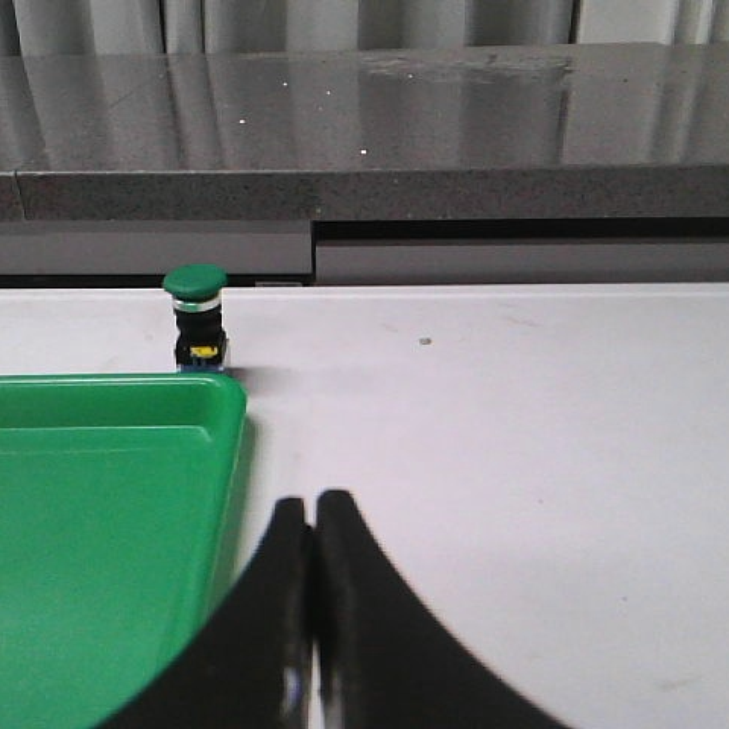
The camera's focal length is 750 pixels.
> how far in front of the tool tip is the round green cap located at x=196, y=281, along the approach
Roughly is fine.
33cm from the fingertips.
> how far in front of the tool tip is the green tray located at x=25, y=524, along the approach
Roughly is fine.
22cm from the fingertips.
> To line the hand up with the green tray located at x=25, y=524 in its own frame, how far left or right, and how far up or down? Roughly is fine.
The alignment correction needed for the green tray located at x=25, y=524 in the gripper's own frame is 15cm left and 14cm down.
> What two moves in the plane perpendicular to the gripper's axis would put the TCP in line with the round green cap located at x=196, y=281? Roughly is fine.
The sideways and vertical offset from the gripper's axis to the round green cap located at x=196, y=281 is 7cm left and 5cm down.
